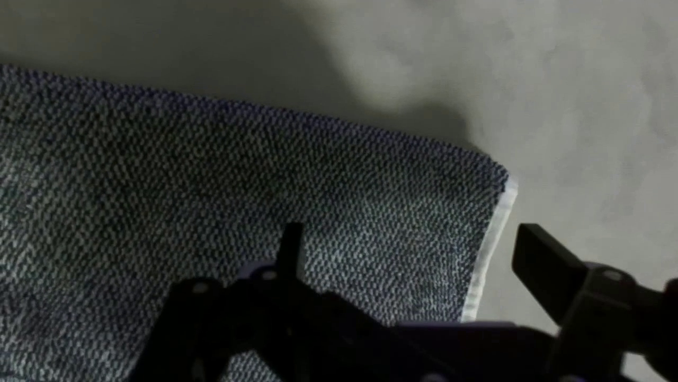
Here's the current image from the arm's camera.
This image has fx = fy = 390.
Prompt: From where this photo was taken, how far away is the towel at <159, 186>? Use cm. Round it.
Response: about 17 centimetres

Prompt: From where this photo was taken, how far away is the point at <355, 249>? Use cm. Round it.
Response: about 20 centimetres

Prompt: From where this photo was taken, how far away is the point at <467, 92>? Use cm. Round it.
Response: about 22 centimetres

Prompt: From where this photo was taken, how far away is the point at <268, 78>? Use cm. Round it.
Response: about 19 centimetres

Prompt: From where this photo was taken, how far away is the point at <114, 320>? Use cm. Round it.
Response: about 16 centimetres

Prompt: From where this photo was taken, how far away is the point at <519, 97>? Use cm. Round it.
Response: about 23 centimetres

